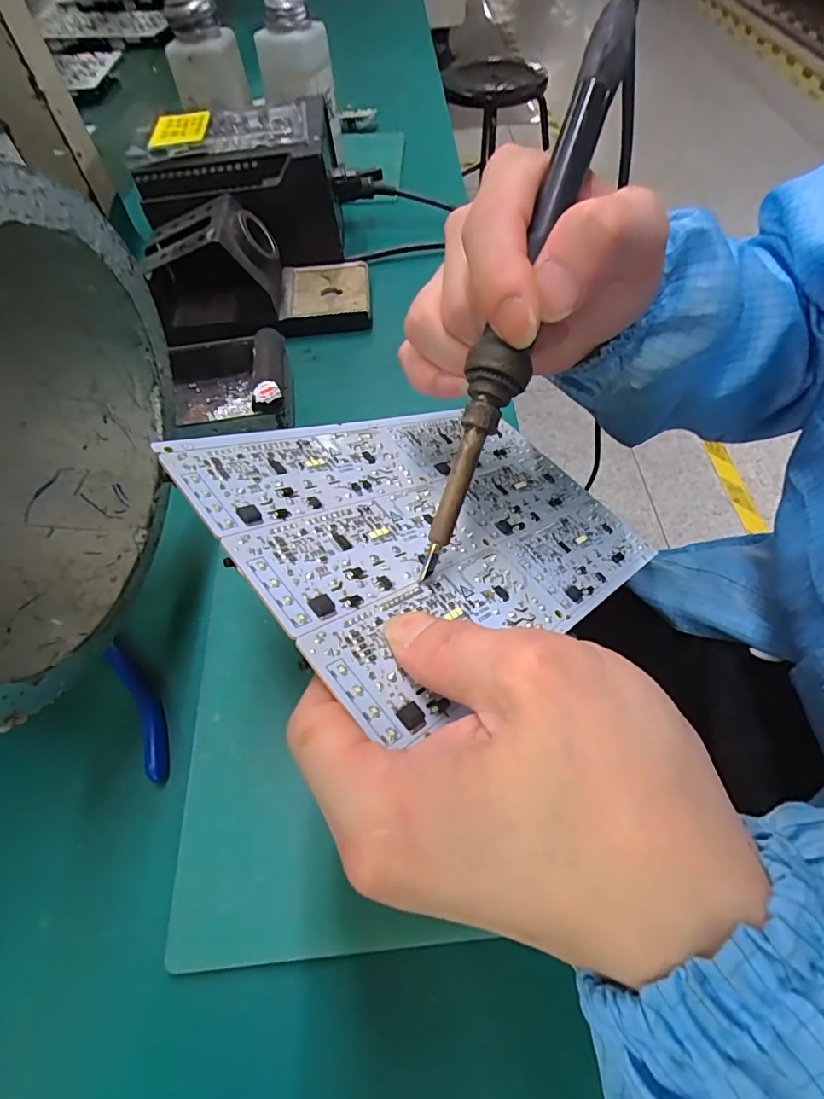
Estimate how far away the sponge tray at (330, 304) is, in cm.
39.7
